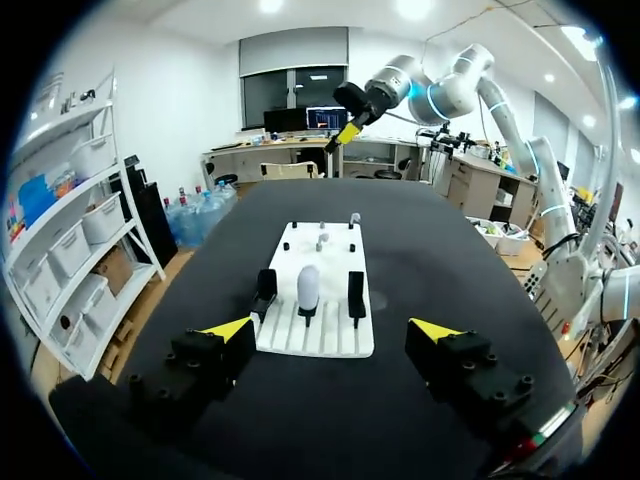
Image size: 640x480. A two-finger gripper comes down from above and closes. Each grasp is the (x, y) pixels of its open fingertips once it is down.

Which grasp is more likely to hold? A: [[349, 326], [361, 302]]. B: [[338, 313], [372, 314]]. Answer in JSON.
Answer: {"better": "B", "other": "finger_hits_object"}

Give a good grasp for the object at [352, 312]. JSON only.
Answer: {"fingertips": [[339, 305], [370, 304]]}

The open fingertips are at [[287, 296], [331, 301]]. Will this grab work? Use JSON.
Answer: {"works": true}

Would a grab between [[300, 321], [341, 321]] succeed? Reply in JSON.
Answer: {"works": false, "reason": "slips"}

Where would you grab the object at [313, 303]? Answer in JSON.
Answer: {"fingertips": [[290, 296], [328, 297]]}

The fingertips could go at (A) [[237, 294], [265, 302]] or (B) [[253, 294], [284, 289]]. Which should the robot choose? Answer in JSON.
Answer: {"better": "B", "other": "finger_hits_object"}

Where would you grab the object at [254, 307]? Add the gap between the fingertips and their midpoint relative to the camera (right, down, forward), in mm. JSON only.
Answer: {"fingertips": [[250, 300], [283, 302]], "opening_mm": 47, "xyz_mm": [-85, 76, 266]}

